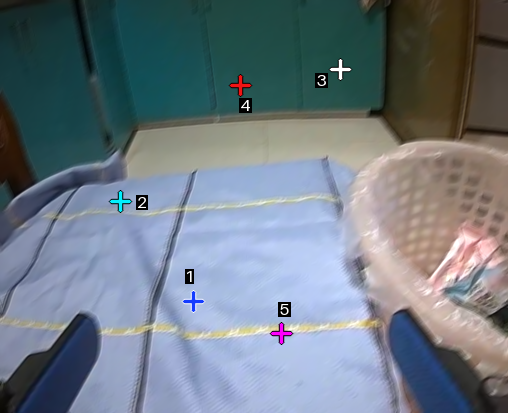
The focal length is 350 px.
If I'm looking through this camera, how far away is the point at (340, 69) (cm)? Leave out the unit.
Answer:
154.0
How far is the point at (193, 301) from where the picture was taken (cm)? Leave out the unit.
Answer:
25.9
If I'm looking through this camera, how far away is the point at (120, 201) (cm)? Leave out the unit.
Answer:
39.2
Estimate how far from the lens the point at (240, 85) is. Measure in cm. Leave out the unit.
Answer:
160.5
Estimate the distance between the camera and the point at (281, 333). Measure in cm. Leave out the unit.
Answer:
22.7
